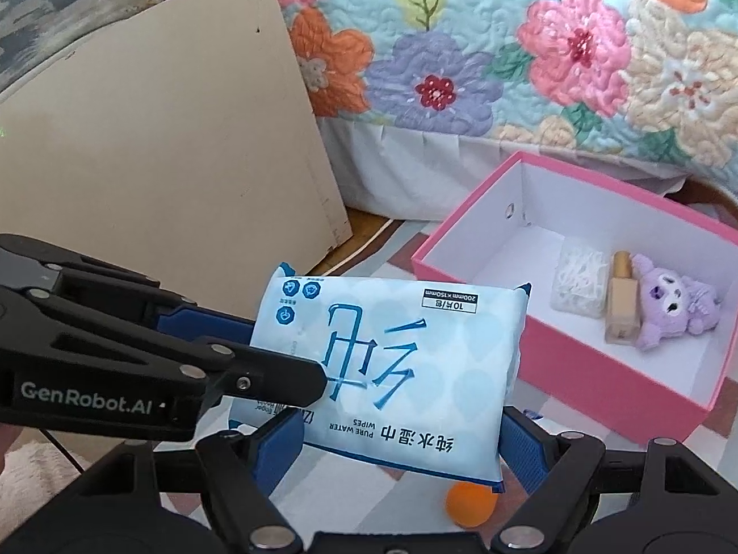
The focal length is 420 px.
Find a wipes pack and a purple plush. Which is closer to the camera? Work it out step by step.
Wipes pack: at (397, 363), depth ~ 14.2 cm
Purple plush: at (670, 301), depth ~ 36.1 cm
Comparison: 14.2 < 36.1
Closer to the camera: wipes pack
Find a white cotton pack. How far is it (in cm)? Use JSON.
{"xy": [579, 278], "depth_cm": 41.8}
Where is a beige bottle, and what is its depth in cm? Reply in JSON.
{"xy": [621, 301], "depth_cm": 38.5}
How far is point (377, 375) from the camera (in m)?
0.143
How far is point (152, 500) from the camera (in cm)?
6.1
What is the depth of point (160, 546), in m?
0.050
